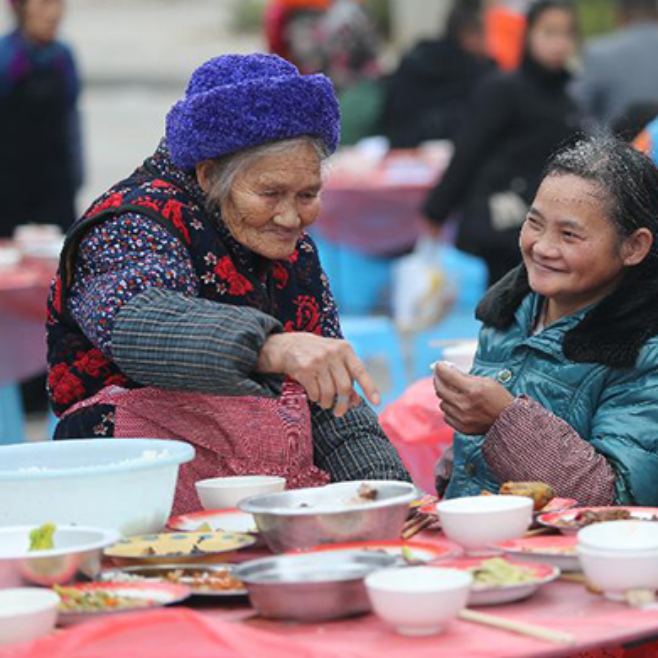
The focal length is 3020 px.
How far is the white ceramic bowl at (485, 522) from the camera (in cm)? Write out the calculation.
Edge pixels: (438, 522), (534, 513)
Actual span ≈ 13.8 cm
Apparent span = sqrt((534 - 438)^2 + (522 - 513)^2) = 96 px
Depth = focal length * actual span / apparent span = 3020 * 13.8 / 96 = 434.1 cm
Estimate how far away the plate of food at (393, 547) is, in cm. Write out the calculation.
Edge pixels: (288, 553), (461, 552)
Actual span ≈ 24.3 cm
Apparent span = sqrt((461 - 288)^2 + (553 - 552)^2) = 173 px
Depth = focal length * actual span / apparent span = 3020 * 24.3 / 173 = 424.2 cm
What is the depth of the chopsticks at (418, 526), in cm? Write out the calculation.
Edge pixels: (401, 537), (433, 517)
Actual span ≈ 5.9 cm
Apparent span = sqrt((433 - 401)^2 + (537 - 517)^2) = 38 px
Depth = focal length * actual span / apparent span = 3020 * 5.9 / 38 = 468.9 cm
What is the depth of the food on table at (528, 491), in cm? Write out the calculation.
Edge pixels: (504, 483), (548, 504)
Actual span ≈ 7.9 cm
Apparent span = sqrt((548 - 504)^2 + (504 - 483)^2) = 49 px
Depth = focal length * actual span / apparent span = 3020 * 7.9 / 49 = 486.9 cm
